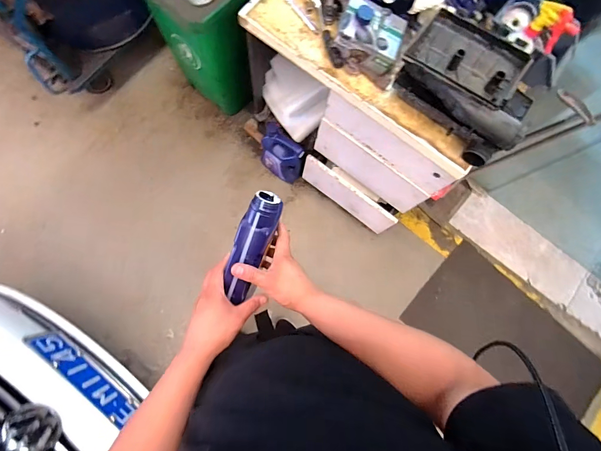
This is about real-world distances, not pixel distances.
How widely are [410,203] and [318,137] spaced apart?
473 mm

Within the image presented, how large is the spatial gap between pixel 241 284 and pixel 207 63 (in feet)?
3.82

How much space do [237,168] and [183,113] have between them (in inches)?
18.82

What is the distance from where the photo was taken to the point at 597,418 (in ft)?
5.62

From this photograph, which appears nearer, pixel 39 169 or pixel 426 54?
pixel 426 54

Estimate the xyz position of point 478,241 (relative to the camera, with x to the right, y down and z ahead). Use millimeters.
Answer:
(999, 93, 1854)

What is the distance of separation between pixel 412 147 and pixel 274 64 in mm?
729

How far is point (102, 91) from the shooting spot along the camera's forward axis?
5.900 feet

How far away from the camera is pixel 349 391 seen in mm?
387

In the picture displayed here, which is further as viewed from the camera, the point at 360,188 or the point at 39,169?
the point at 39,169

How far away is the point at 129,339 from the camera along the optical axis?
61.88 inches

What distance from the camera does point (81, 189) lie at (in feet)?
5.83

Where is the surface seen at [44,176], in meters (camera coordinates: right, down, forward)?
(-1.438, -0.277, 1.757)

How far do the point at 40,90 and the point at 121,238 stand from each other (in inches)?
38.70

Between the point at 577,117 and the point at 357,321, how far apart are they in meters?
0.95

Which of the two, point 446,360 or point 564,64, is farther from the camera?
point 564,64

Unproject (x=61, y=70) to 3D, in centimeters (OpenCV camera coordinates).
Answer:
(-112.7, -72.9, 147.8)

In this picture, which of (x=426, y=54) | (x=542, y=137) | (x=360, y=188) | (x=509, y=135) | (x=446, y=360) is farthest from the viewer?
(x=360, y=188)

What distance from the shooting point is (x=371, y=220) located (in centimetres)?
156.7

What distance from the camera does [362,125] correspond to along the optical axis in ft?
3.59

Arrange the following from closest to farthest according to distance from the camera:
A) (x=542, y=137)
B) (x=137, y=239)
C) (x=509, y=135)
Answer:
(x=509, y=135), (x=542, y=137), (x=137, y=239)

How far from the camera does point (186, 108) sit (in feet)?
6.08

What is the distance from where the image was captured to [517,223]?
75.36 inches
